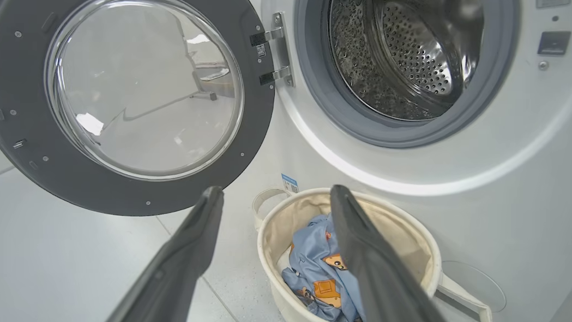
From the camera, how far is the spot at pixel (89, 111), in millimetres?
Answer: 398 mm.
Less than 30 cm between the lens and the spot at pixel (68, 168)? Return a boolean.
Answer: False
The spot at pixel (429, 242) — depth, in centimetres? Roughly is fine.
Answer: 43 cm.
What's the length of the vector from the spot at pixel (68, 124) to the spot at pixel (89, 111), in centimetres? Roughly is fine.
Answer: 4 cm.
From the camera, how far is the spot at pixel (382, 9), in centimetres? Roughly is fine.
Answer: 65 cm.
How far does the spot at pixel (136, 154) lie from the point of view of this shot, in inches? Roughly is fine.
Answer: 18 in.
